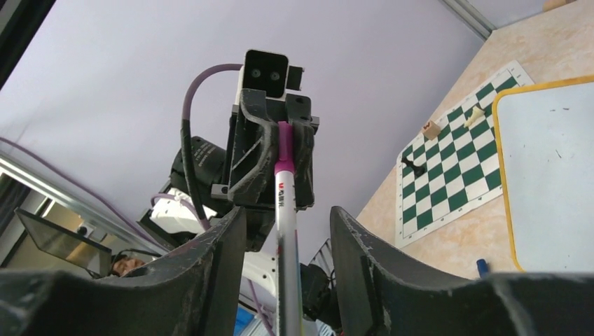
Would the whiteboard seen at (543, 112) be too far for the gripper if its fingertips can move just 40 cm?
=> nope
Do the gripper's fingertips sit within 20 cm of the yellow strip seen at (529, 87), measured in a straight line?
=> nope
